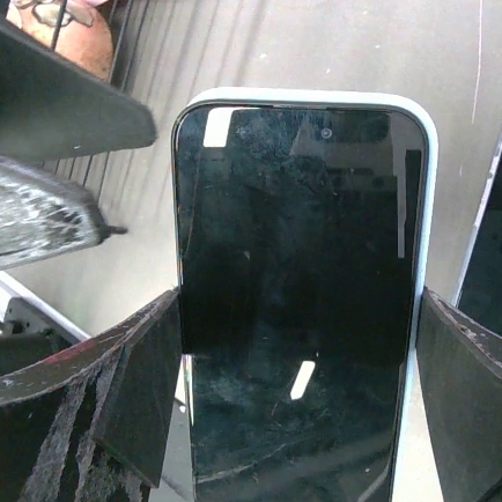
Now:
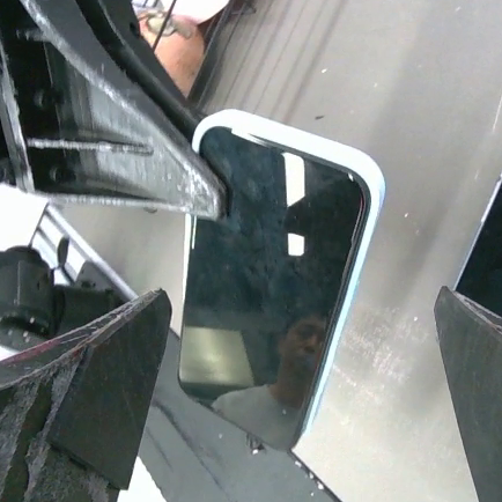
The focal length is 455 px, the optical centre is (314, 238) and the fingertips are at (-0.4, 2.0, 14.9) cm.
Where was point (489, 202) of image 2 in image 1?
[482, 202]
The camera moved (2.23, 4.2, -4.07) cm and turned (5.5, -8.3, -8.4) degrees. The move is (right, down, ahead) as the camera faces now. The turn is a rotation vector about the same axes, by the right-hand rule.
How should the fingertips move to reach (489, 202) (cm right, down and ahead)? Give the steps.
Same point in image 1: (482, 202)
Lens distortion: small
Without the rotation = (482, 202) rotated by (-5.5, 8.3, 8.4) degrees = (562, 276)
Shift in y = 276 - 202 = 74 px
Pixels from centre = 276 - 238 = 38 px
Depth = (focal length · move down - pixels from centre · move ahead) / shift = (455 · 4.2 - 38 · (-4.07)) / 74 = (1911 - (-154.66)) / 74 = 2065.66 / 74 = 27.9 cm
Right of the camera = (x - centre x) · depth / focal length = (489 - 314) · 27.9 / 455 = 10.7 cm
Down from the camera = (y - centre y) · depth / focal length = (202 - 238) · 27.9 / 455 = -2.2 cm
From the fingertips = (right, down, depth) - fingertips = (10.7, -2.2, 27.9) - (-0.4, 2.0, 14.9) = (11.1, -4.2, 13.0) cm
Between the fingers? no
